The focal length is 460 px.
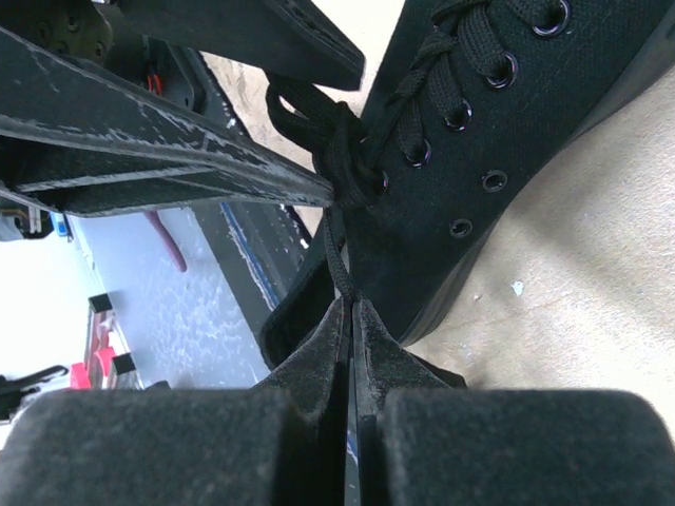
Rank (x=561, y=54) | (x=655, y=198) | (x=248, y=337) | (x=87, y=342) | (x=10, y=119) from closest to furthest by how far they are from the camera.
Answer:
(x=10, y=119) < (x=561, y=54) < (x=655, y=198) < (x=248, y=337) < (x=87, y=342)

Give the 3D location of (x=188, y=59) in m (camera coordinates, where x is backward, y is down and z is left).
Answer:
(-0.361, -0.150, 0.115)

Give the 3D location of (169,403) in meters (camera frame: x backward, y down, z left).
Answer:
(-0.034, 0.011, 0.013)

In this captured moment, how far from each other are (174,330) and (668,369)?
466 mm

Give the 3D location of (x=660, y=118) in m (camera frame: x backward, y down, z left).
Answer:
(-0.132, -0.040, -0.096)

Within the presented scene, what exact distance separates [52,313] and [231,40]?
256.6cm

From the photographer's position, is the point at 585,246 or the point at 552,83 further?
the point at 585,246

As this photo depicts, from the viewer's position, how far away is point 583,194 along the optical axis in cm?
15.4

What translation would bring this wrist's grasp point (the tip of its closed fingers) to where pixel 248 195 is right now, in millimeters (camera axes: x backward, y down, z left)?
(13, -35, 31)

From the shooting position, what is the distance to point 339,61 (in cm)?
13.0

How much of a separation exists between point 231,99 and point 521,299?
0.244 meters

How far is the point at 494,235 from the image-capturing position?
0.185 meters

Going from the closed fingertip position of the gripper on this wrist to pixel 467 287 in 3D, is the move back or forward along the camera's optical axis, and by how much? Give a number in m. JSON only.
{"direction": "forward", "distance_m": 0.051}

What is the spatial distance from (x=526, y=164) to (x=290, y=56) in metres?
0.075

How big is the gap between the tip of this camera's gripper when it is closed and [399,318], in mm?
36

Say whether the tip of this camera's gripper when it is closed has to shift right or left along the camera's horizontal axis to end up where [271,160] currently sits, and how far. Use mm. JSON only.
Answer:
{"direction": "left", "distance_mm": 21}

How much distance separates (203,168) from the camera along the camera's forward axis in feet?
0.380

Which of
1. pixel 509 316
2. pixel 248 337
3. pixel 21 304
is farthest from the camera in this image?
pixel 21 304

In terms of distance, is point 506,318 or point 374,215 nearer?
point 374,215

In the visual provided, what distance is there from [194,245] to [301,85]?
0.961 ft

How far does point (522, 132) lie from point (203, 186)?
9.1cm

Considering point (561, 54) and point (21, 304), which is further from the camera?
point (21, 304)

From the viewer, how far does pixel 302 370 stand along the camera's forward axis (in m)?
0.087

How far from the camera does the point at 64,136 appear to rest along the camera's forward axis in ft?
0.285

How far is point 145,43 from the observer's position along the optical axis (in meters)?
0.381

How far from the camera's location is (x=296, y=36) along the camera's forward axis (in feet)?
0.405

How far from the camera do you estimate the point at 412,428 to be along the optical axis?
3.2cm
